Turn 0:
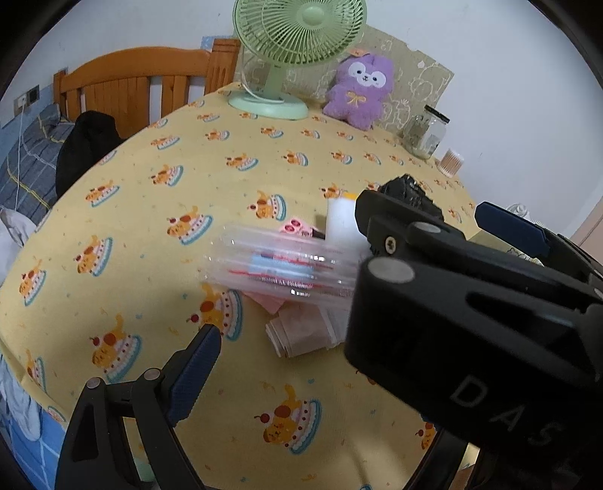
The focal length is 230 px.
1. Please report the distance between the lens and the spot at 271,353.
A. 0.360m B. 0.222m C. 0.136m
C
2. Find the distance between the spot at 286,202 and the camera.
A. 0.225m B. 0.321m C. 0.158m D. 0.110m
A
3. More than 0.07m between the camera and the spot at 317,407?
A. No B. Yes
B
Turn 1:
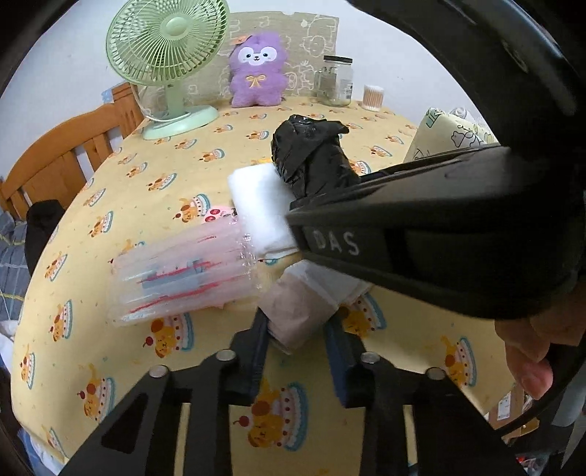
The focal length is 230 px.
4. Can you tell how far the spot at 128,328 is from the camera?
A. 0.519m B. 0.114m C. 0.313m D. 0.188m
B
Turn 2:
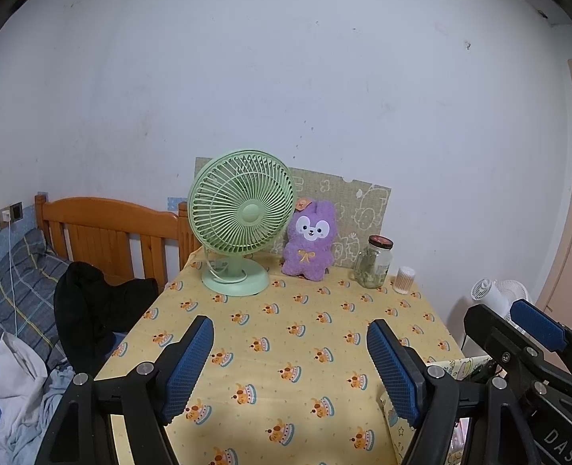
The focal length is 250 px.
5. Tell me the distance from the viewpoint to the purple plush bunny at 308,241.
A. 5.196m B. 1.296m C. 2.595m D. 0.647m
D
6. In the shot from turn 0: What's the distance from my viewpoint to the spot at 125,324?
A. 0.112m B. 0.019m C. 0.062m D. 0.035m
A
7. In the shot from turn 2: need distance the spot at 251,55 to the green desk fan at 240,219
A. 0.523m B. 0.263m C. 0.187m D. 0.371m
A
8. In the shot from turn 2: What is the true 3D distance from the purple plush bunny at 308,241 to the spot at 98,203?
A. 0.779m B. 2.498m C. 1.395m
A
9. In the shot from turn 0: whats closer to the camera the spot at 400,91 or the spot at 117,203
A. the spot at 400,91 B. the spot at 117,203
B
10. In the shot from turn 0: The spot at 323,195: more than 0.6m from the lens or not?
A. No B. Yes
A
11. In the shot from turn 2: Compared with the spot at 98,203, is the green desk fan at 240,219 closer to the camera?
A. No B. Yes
B
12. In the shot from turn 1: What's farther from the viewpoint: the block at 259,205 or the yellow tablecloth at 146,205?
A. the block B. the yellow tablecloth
B
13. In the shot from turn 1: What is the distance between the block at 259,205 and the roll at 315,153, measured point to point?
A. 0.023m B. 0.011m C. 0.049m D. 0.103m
C
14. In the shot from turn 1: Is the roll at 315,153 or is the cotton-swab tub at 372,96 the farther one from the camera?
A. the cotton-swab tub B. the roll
A
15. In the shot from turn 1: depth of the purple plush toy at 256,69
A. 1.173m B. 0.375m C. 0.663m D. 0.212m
B
